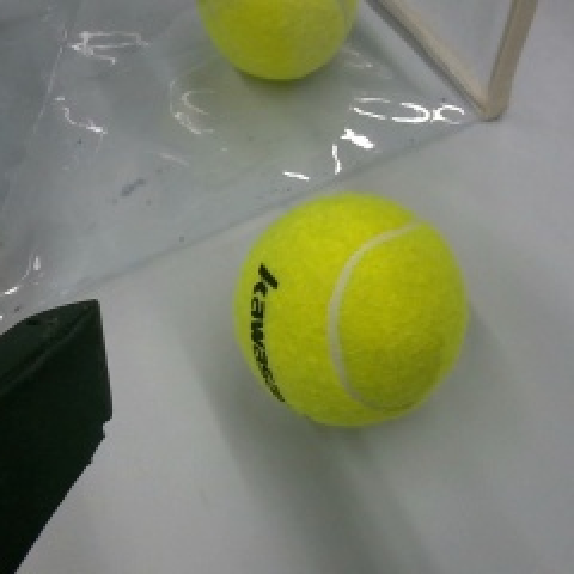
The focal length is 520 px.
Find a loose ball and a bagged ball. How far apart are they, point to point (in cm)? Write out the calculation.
Loose ball: pixel (352, 309), depth: about 12.1 cm
Bagged ball: pixel (281, 37), depth: about 20.4 cm
Difference across the image: about 10.6 cm
Depth difference = 20.4 - 12.1 = 8.3 cm
Total distance = sqrt(difference across the image^2 + depth difference^2) = sqrt(10.6^2 + 8.3^2) = 13.5 cm
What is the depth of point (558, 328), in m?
0.19
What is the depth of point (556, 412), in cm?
17.3
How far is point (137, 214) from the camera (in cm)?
20.8
